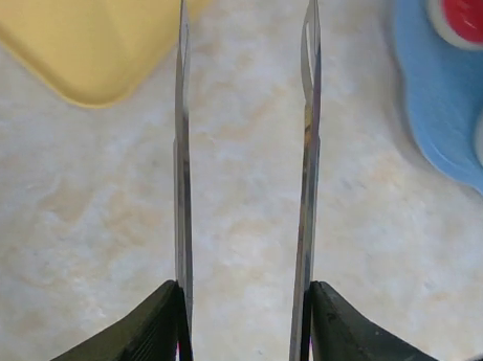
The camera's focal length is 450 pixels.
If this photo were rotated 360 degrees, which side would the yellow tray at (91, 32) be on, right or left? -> left
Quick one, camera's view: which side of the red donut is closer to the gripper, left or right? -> left
